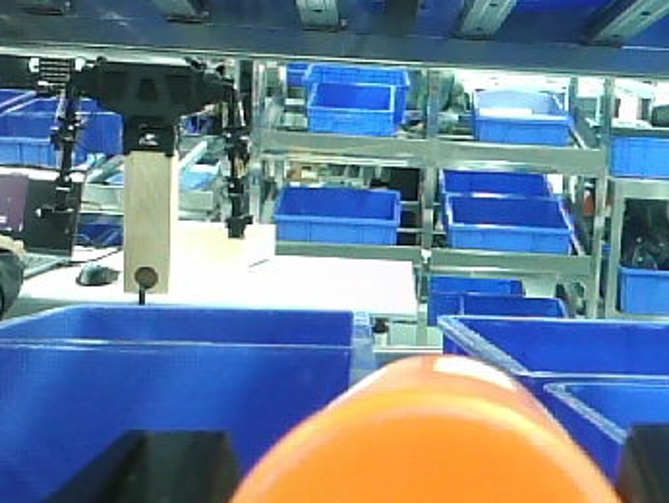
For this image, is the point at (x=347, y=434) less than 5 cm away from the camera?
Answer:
nope
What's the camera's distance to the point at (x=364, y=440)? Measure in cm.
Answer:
9.5 cm
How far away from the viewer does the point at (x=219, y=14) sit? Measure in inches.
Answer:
38.2 in
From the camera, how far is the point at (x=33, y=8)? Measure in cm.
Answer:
97.0 cm
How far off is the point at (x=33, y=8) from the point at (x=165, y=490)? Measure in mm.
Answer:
944 mm
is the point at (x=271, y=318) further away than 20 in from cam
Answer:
yep
